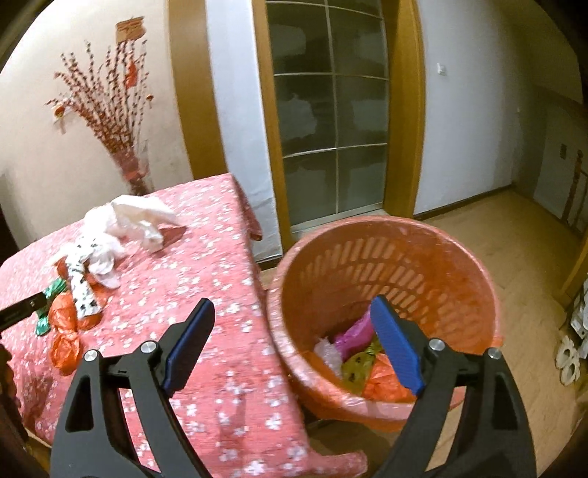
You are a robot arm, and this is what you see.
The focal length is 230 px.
[request] Compute the depth of the point at (182, 290) in camera coordinates. [inches] Just the number.
[reply] 8.9
[request] Range to the point at (233, 54) in inches? Just the number.
[reply] 27.3
[request] Estimate the camera's range to the point at (366, 125). [inches] Just the number.
[reply] 54.0
[request] The point at (151, 256) vs the point at (305, 161), which is nearer the lens?
[reply] point at (151, 256)
[request] So how far away from us is the point at (253, 279) in this picture in inches? Just the number.
[reply] 9.5
[request] How far does the point at (435, 323) lie from the point of view of this shot in inches? Just the number.
[reply] 11.9
